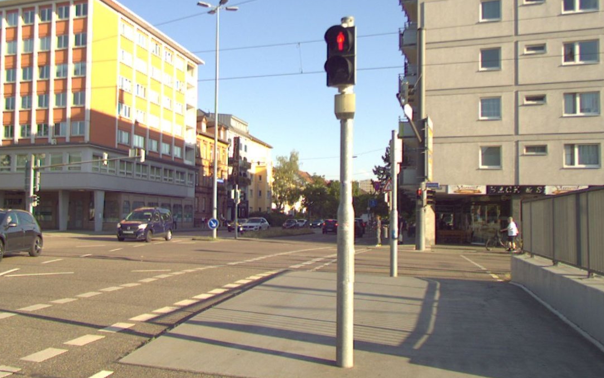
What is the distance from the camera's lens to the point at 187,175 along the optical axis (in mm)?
71806

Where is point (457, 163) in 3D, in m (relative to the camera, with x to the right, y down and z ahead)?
(8.89, -1.43, 34.29)

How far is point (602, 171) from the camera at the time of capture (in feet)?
107

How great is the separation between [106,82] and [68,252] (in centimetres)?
3656

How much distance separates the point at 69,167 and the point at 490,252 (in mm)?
30129

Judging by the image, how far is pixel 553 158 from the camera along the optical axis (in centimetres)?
3324

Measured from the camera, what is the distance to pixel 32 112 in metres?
51.5

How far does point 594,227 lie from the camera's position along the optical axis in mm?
8015

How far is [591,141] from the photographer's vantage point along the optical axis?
32934mm

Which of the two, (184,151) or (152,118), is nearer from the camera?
(152,118)

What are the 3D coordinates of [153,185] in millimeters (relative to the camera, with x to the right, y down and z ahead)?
(-17158, -333, 62237)

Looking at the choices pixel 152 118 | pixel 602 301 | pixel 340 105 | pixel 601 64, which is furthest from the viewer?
pixel 152 118

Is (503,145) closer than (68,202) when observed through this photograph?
Yes

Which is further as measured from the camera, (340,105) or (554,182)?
(554,182)

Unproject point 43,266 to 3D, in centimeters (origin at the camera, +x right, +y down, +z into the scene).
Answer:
(-692, 203, 1407)

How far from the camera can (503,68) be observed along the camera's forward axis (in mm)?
34049

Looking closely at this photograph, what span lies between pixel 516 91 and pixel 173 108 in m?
44.9

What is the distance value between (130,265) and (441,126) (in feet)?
77.8

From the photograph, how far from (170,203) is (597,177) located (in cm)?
4735

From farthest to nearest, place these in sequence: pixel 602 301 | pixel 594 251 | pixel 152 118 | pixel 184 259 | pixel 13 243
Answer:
pixel 152 118 → pixel 184 259 → pixel 13 243 → pixel 594 251 → pixel 602 301

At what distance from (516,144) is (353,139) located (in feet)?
100

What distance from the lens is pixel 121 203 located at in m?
56.0

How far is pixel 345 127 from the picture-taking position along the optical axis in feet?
17.9
